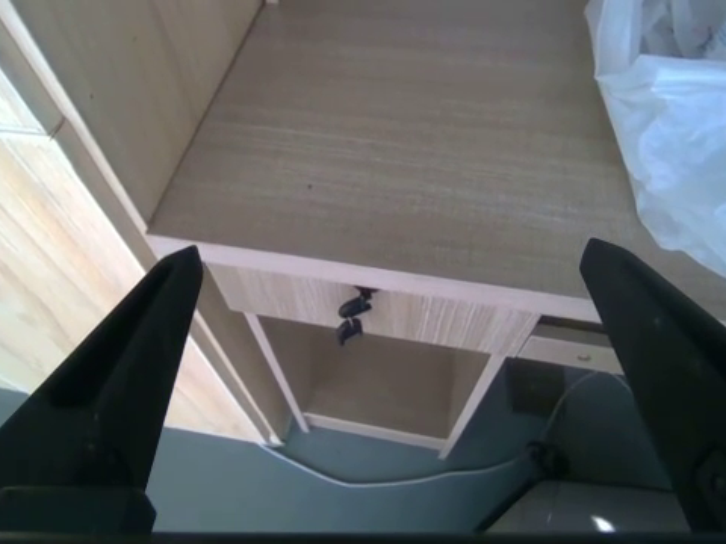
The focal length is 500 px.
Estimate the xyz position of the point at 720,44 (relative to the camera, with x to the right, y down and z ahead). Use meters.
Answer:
(0.307, -0.196, 0.435)

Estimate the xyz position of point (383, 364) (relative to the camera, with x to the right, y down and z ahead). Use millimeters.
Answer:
(36, 170, 896)

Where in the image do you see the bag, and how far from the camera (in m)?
(722, 136), 0.300 m

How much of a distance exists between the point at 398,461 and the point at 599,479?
357 millimetres

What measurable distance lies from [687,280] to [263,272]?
30.8 centimetres

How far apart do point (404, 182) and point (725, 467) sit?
323 mm

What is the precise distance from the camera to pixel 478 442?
92.3cm

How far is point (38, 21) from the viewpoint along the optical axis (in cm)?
23.9

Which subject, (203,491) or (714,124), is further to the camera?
(203,491)

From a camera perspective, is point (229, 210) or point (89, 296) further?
point (89, 296)

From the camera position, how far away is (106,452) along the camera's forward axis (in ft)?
0.26

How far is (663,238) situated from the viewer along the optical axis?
344 millimetres

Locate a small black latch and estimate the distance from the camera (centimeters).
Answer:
[351, 315], 38.9 centimeters

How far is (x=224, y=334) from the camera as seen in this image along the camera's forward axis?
1.792 ft

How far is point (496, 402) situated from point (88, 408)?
966 mm

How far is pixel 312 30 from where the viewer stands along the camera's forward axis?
498mm

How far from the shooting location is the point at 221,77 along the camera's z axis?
45.2 cm

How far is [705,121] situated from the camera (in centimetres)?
30.2
